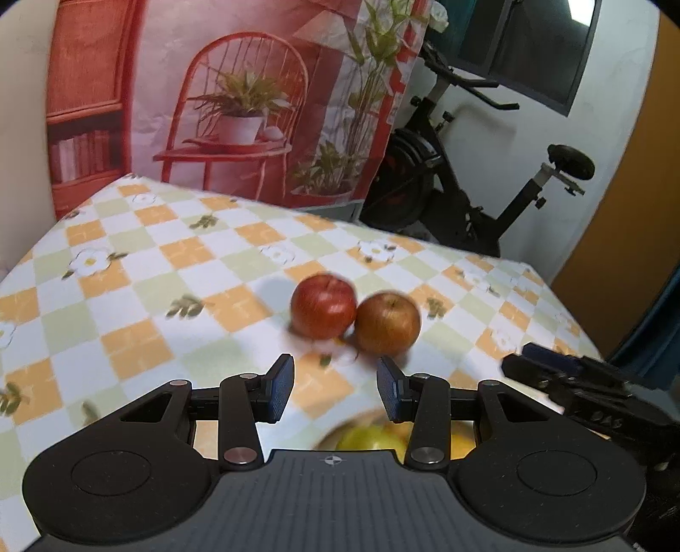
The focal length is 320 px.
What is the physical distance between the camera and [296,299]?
0.909ft

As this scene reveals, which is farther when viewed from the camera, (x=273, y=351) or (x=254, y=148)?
(x=254, y=148)

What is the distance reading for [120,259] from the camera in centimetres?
31.0

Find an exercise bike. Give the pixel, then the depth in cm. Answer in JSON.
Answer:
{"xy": [450, 207], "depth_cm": 126.0}

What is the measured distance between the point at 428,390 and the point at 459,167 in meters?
1.60

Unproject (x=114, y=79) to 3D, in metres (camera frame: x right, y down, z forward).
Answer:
(-0.477, -0.452, 0.452)

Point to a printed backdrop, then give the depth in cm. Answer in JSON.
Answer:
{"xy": [255, 106], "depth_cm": 77.9}

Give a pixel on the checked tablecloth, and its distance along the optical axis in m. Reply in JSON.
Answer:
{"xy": [140, 272], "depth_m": 0.306}

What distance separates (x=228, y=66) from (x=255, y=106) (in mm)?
157

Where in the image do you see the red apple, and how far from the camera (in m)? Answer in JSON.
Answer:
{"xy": [323, 306], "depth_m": 0.271}

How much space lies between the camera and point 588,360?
0.21 metres

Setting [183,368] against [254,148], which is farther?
[254,148]

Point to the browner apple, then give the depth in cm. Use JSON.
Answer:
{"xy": [387, 323], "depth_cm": 27.9}

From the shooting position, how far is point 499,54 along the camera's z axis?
1.15 meters

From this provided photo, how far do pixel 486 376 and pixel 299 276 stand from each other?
0.824ft

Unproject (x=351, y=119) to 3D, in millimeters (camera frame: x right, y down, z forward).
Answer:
(65, -622, 1064)

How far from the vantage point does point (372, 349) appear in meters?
0.29

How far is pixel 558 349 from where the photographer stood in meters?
0.40

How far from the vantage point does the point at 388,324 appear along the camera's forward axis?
279 millimetres

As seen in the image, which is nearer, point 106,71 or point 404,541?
point 404,541

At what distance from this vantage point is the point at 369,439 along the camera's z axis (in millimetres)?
189

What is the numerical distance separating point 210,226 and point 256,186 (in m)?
0.61
